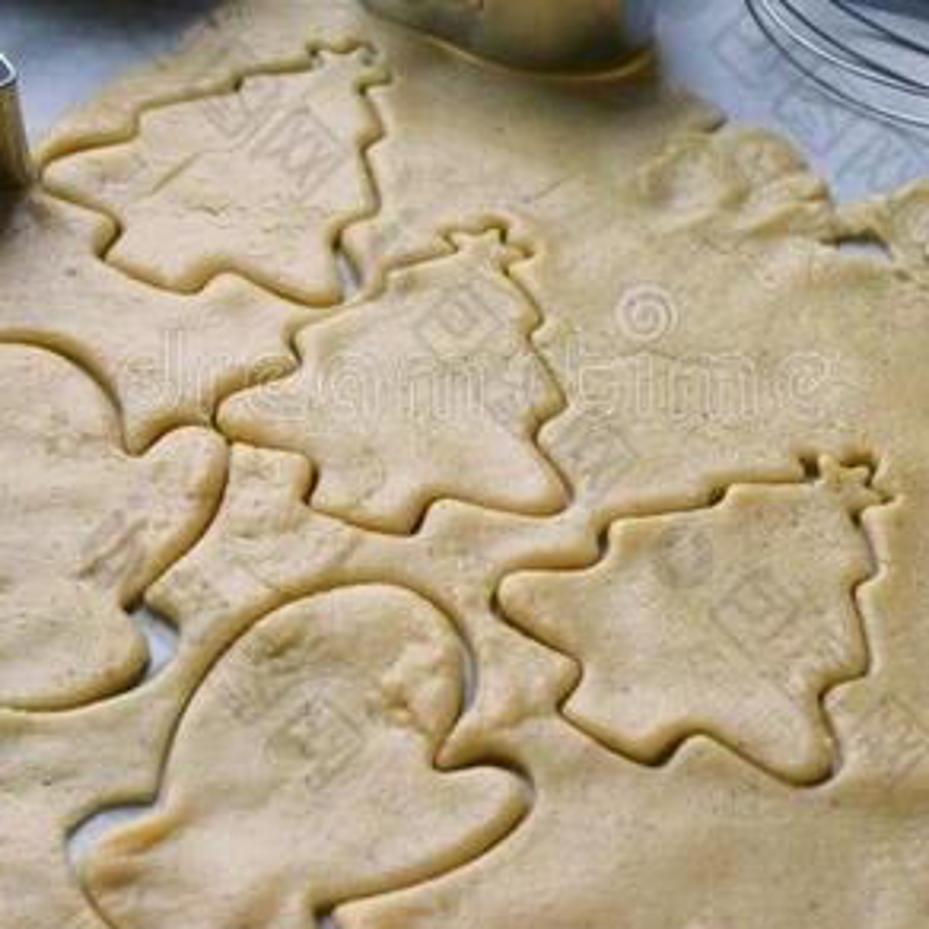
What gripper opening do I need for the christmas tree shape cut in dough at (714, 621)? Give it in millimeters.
Approximately 43 mm
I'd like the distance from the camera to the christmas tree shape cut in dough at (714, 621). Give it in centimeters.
Approximately 51.8 cm
